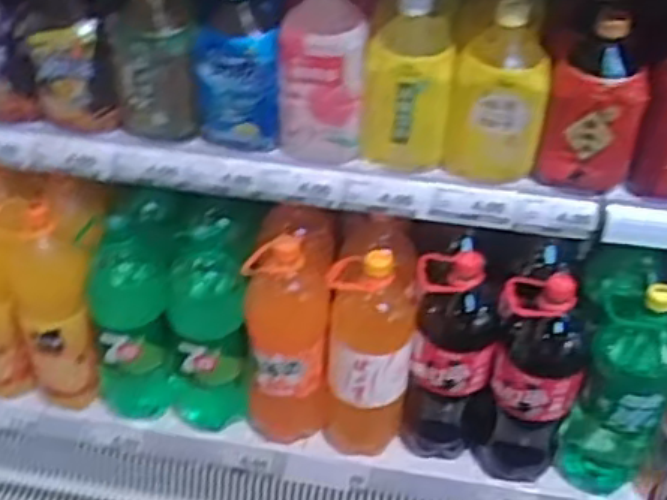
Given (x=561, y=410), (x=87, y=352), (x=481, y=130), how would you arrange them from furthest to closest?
1. (x=87, y=352)
2. (x=561, y=410)
3. (x=481, y=130)

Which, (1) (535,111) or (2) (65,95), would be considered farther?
(2) (65,95)

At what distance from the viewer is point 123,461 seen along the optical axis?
3.978 feet

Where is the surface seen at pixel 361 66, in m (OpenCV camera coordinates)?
(0.028, -0.181, 0.867)

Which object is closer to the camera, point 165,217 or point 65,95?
point 65,95

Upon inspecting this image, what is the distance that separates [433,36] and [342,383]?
41.9 centimetres

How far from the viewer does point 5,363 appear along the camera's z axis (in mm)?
1178

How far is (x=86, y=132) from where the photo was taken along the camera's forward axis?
101.4cm

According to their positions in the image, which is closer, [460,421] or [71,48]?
[71,48]

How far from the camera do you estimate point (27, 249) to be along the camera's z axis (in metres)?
1.044

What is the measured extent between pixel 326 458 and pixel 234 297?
25.8cm

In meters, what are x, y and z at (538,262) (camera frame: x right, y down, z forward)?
(0.257, 0.016, 1.107)

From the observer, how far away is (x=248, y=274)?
104.0 cm

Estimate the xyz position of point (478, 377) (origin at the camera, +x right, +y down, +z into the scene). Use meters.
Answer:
(0.170, 0.150, 1.035)

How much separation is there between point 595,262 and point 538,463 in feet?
0.838

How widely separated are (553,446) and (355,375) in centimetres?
25.6

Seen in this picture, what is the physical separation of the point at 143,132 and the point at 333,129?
225mm

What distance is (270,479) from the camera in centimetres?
117.5

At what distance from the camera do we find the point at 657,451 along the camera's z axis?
1.063 metres

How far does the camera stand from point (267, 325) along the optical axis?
1072mm

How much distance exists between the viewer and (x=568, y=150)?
0.895 meters

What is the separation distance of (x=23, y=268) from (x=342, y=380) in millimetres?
410

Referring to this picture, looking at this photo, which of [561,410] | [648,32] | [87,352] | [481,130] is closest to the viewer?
[648,32]
